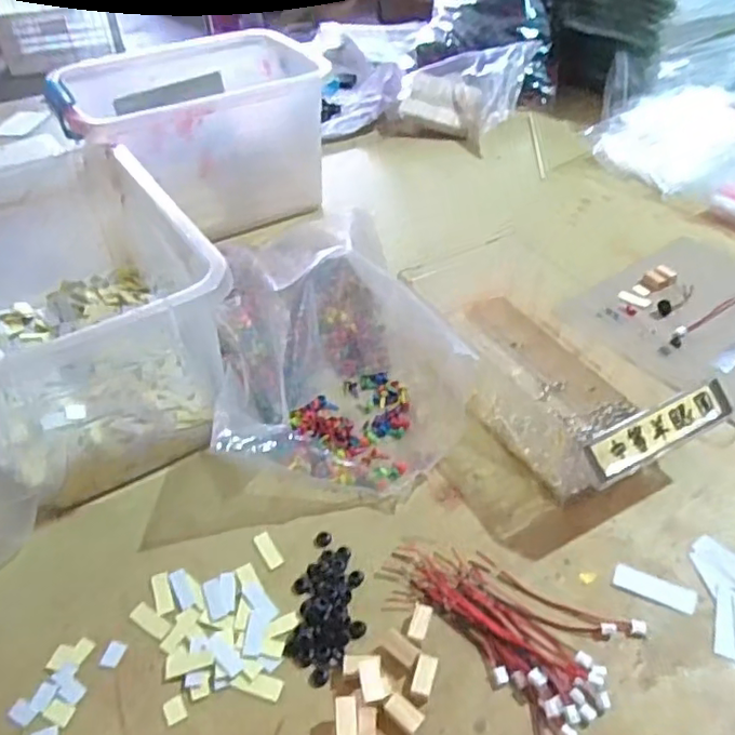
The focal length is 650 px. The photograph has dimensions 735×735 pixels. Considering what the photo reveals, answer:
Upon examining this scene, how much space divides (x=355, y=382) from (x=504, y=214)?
12.83 inches

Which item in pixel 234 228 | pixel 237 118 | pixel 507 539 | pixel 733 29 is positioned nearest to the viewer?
pixel 507 539

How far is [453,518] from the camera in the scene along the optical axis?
0.442 m

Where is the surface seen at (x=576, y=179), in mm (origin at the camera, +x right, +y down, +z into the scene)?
(257, -230, 798)

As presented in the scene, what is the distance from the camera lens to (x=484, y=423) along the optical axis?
1.638 feet

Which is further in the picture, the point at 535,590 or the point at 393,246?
the point at 393,246

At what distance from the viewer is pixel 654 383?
0.527 m

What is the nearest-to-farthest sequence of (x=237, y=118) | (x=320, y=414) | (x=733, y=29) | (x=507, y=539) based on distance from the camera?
(x=507, y=539) → (x=320, y=414) → (x=237, y=118) → (x=733, y=29)

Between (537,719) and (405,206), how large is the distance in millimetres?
582

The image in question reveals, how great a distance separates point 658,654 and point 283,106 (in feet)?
1.934

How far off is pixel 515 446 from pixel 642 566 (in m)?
0.115

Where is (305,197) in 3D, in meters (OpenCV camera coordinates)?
(-0.073, -0.199, 0.758)

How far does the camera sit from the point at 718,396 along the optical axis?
1.433 ft

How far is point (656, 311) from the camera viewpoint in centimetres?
59.8

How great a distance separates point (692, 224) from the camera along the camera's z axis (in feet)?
2.347

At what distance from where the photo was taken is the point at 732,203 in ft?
2.330

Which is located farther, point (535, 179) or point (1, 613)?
point (535, 179)

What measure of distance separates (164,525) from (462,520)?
8.03 inches

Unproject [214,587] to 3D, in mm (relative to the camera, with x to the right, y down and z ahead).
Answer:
(-97, 139, 410)

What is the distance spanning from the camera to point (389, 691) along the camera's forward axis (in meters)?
0.353

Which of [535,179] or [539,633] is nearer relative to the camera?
[539,633]

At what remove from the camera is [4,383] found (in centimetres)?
46.6

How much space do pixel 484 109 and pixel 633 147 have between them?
0.667 feet
